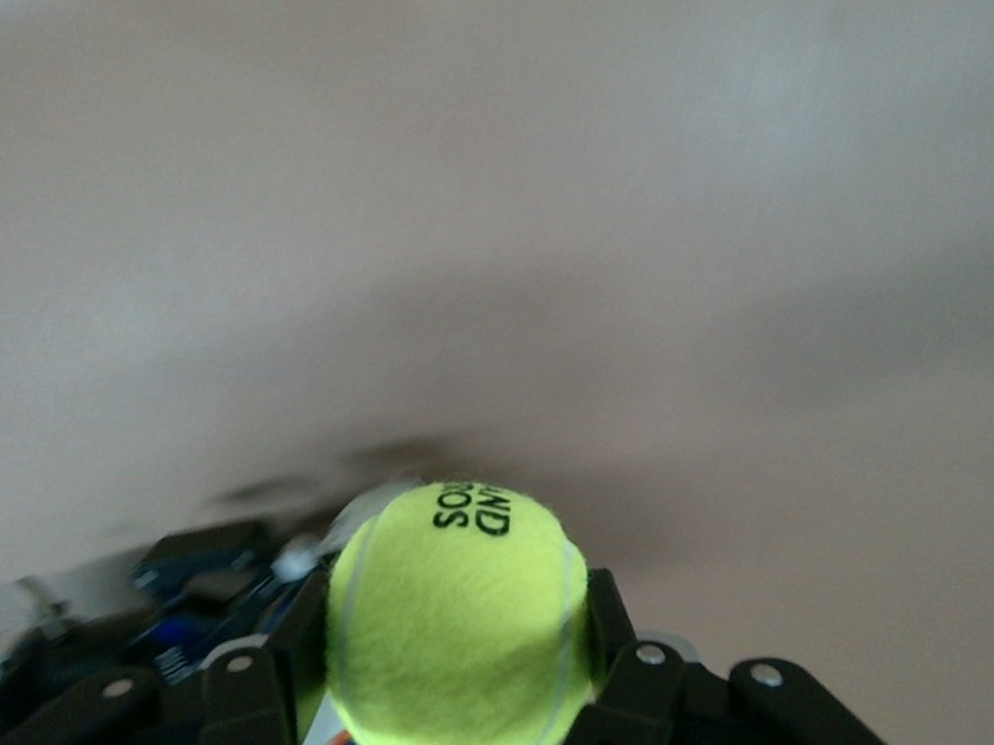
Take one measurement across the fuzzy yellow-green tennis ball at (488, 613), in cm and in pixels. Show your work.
True size: about 5.9 cm
Endpoints: (326, 613), (587, 613)
Apparent size = 587 - 326 = 261 px
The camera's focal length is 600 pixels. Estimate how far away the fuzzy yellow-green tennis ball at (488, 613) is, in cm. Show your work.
Distance = focal length * true size / apparent size = 600 * 5.9 / 261 = 13.6 cm
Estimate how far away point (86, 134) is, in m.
0.348
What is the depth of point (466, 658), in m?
0.121
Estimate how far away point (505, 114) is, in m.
0.322
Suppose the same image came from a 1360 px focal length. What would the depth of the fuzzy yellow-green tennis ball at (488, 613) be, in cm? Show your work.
Distance = focal length * true size / apparent size = 1360 * 5.9 / 261 = 30.7 cm
